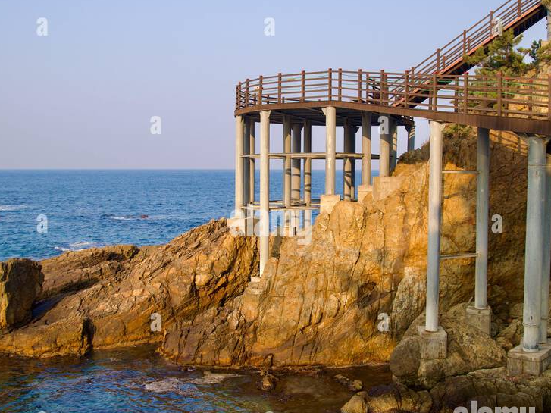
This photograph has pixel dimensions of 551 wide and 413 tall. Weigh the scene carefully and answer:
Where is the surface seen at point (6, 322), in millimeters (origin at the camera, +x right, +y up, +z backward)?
(-11989, -5170, -30370)

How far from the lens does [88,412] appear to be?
22.7 m

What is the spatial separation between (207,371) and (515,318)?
1214cm

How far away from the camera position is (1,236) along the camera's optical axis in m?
77.1

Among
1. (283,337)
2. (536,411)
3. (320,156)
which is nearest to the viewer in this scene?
(536,411)

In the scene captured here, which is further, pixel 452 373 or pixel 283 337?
pixel 283 337

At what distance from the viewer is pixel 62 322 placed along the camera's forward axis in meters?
30.2

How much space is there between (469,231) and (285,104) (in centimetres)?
997

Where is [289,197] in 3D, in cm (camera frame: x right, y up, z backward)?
(68, 43, -3483)

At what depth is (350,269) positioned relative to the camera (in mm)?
27923

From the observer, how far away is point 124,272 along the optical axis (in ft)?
116

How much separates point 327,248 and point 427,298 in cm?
543

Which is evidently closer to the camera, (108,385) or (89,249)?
(108,385)

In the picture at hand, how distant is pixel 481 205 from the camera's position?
25.1 metres

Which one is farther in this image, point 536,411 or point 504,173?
point 504,173

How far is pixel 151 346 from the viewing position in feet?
98.7

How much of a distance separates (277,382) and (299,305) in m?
3.87

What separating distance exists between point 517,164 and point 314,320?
34.0 feet

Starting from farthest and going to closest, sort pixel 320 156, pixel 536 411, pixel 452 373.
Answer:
pixel 320 156, pixel 452 373, pixel 536 411

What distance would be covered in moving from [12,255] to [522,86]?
51.5 metres

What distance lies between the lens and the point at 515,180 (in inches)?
1105

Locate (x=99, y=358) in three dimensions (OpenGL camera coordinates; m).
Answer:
(-7.43, -6.44, -28.72)

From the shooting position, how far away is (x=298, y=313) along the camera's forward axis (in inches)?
1092
